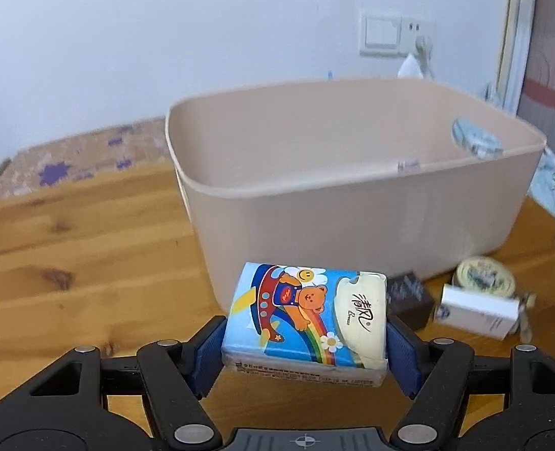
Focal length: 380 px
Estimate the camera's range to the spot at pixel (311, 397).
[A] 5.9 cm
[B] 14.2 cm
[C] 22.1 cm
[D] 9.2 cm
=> C
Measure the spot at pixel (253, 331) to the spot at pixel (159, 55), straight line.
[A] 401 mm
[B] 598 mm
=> B
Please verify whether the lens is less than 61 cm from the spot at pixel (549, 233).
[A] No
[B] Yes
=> B
